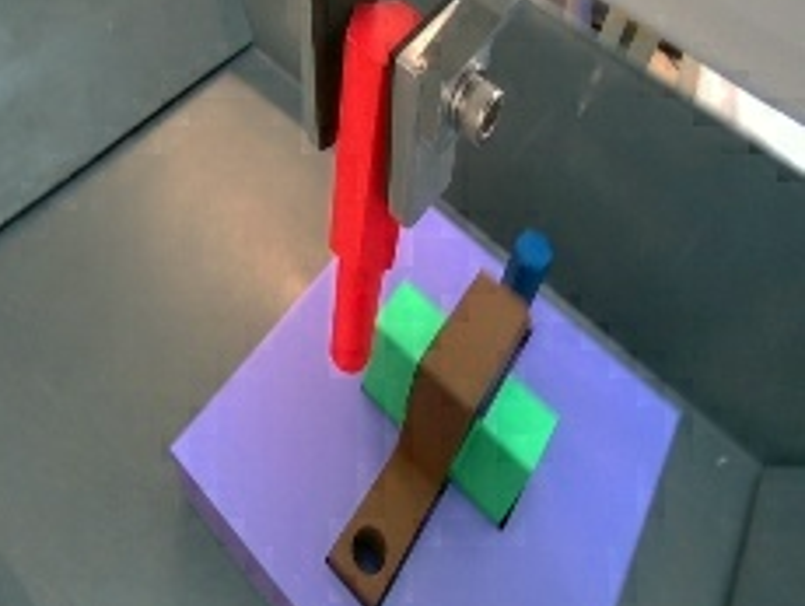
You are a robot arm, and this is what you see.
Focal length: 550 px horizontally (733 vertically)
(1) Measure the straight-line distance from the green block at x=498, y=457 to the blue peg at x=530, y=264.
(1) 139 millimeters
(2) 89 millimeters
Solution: (2)
